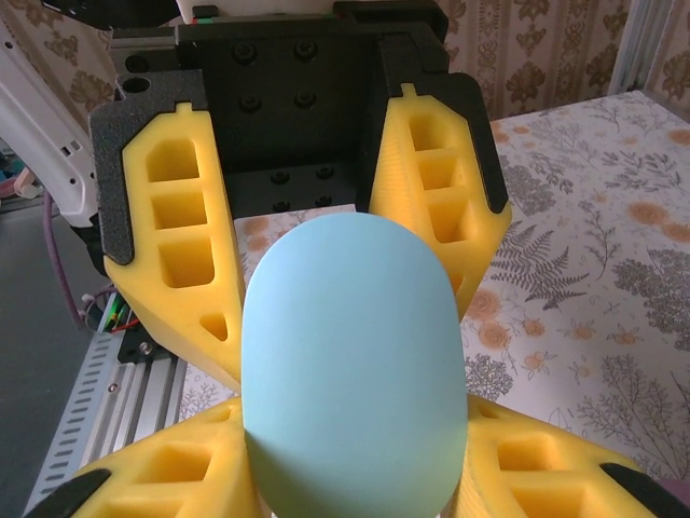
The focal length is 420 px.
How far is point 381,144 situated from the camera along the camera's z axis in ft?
0.376

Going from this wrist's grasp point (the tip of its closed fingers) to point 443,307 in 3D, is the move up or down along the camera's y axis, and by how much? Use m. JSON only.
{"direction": "up", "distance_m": 0.027}

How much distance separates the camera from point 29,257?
652 mm

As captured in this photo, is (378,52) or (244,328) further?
(378,52)

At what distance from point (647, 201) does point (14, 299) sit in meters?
0.846

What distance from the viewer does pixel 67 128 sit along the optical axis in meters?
0.382

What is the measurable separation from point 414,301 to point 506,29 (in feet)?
2.424

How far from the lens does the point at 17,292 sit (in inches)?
23.39

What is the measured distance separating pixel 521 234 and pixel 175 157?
476 millimetres

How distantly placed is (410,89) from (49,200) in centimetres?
43.2

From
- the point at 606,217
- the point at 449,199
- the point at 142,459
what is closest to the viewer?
the point at 142,459

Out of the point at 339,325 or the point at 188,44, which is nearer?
the point at 339,325

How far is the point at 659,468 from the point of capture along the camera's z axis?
61mm

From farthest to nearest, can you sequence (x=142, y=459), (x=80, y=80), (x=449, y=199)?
(x=80, y=80)
(x=449, y=199)
(x=142, y=459)

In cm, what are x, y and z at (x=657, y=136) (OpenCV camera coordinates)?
(43.7, -17.2, 58.8)

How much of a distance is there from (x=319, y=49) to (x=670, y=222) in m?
0.519

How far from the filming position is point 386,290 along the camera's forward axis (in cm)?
7.6

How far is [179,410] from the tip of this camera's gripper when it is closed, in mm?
386

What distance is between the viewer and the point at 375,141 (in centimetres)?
12.2

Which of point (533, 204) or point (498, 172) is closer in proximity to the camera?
point (498, 172)

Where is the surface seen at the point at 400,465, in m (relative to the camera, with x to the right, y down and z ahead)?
(0.009, 0.035, 0.071)

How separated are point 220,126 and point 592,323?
15.89 inches

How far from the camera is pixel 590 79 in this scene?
73.8cm

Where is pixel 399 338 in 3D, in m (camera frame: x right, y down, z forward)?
(0.009, 0.014, 0.075)

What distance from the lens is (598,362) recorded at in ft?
1.233

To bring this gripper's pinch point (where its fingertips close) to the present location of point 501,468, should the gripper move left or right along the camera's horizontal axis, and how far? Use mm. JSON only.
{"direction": "right", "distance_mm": 22}

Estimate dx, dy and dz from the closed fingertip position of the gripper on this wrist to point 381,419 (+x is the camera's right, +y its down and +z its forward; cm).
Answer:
(0.4, -0.8, -2.1)
